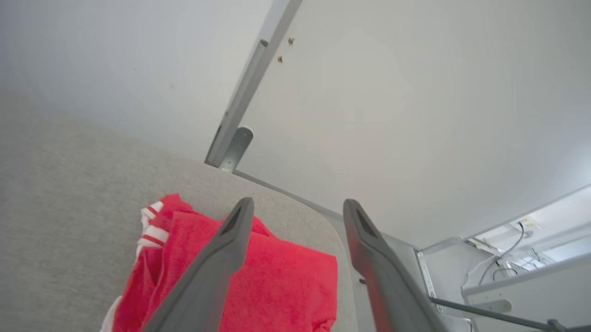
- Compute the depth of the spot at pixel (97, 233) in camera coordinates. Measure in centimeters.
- 19.2 cm
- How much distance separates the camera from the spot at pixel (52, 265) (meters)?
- 0.162 m
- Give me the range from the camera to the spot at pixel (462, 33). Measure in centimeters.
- 38.5 cm
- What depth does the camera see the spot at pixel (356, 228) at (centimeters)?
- 8.8 cm
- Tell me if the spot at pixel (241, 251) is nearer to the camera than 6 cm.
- No
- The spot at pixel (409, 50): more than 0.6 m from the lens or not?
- No
